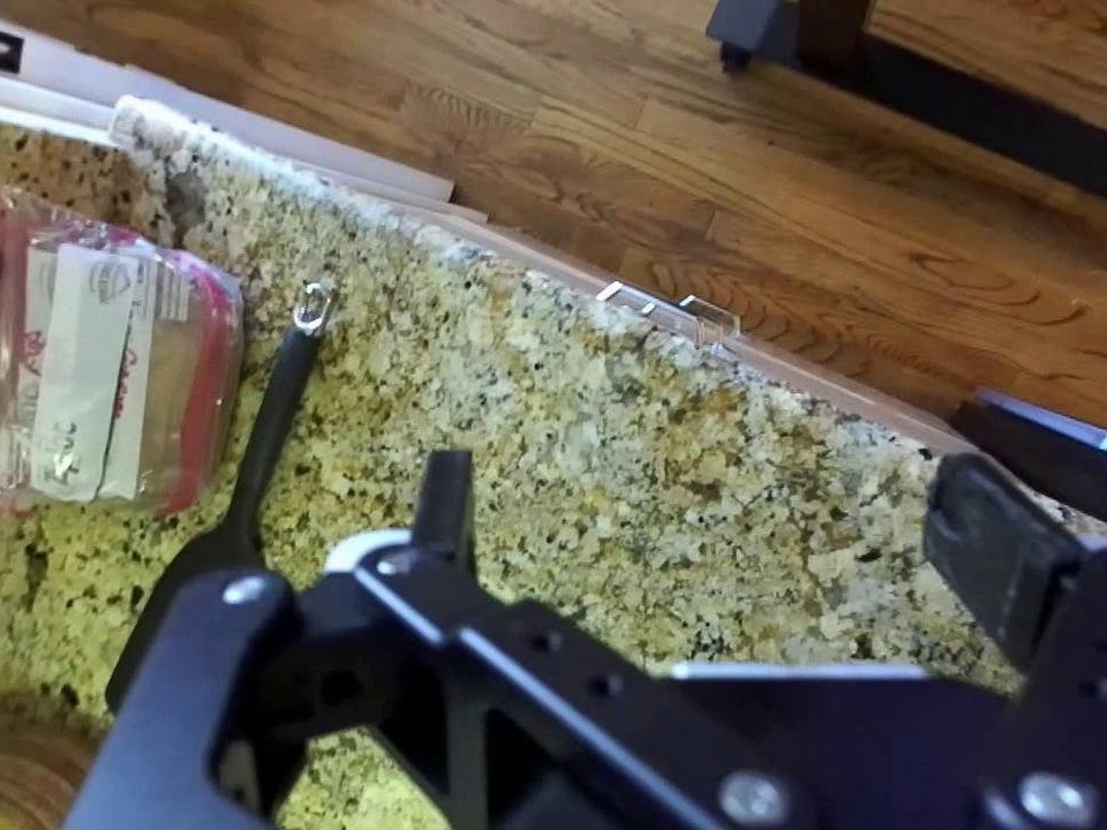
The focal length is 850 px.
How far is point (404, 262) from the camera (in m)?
0.531
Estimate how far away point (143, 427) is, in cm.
53.1
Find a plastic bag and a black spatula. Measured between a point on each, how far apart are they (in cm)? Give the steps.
Plastic bag: pixel (104, 341), depth ≈ 51.1 cm
Black spatula: pixel (221, 549), depth ≈ 58.6 cm
Difference across the image ≈ 14.3 cm
Depth difference = 58.6 − 51.1 = 7.5 cm
Straight-line distance = √(difference across the image² + depth difference²) = √(14.3² + 7.5²) = 16.1 cm
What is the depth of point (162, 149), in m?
0.567
